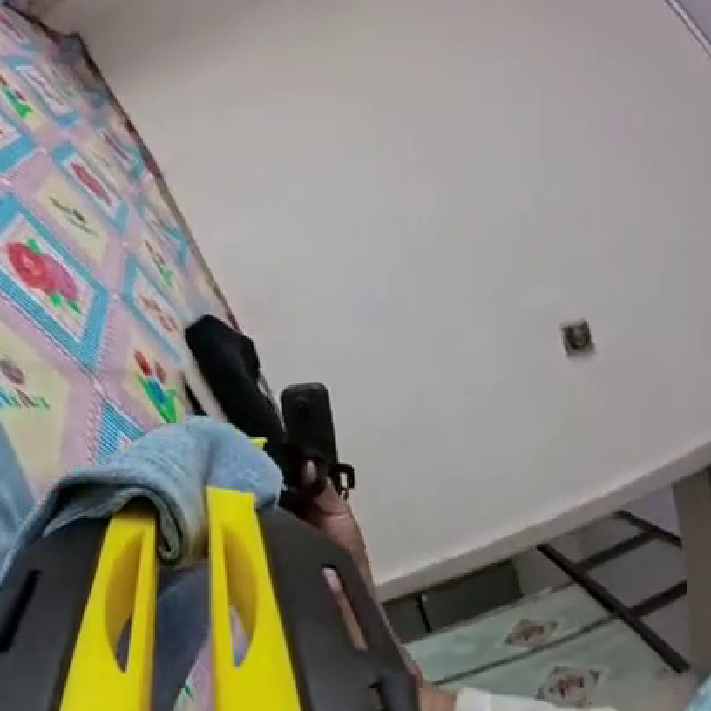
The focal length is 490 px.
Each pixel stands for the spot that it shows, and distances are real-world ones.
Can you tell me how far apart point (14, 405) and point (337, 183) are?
130.1 cm

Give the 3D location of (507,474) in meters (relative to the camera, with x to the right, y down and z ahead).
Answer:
(0.480, 0.336, 1.498)

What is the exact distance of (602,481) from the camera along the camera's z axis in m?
1.528

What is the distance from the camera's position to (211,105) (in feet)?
5.070

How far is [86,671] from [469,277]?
155.0 cm

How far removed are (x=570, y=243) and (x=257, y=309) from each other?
1.008 meters

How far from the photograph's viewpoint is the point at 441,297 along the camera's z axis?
1.521 meters

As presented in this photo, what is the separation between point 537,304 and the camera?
1541mm

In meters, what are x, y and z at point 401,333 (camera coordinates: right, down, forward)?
(0.137, -0.066, 1.507)

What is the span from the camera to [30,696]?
49 millimetres

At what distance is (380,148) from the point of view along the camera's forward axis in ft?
5.054

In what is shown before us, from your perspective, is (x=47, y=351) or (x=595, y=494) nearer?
(x=47, y=351)

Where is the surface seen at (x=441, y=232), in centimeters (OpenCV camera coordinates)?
(26.8, -37.3, 153.4)

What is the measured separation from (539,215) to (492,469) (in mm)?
794

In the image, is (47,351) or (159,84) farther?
(159,84)

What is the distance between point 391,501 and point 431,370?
1.330 feet

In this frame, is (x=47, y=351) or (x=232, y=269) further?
(x=232, y=269)

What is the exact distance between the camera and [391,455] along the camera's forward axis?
4.845 ft

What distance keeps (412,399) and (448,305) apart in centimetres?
30.0

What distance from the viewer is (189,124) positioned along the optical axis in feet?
5.074

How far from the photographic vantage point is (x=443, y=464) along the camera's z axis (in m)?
1.486
